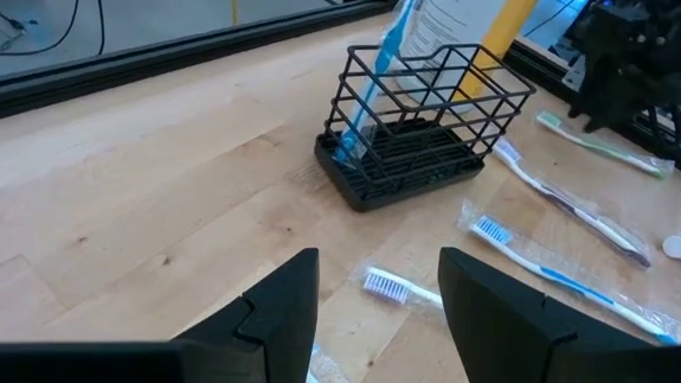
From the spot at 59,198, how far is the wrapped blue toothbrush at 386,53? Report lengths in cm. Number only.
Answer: 23.6
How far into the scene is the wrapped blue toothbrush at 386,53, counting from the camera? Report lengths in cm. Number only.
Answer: 27.7
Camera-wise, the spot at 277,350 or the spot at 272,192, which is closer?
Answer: spot at 277,350
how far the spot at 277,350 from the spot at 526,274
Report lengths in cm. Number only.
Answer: 29.6
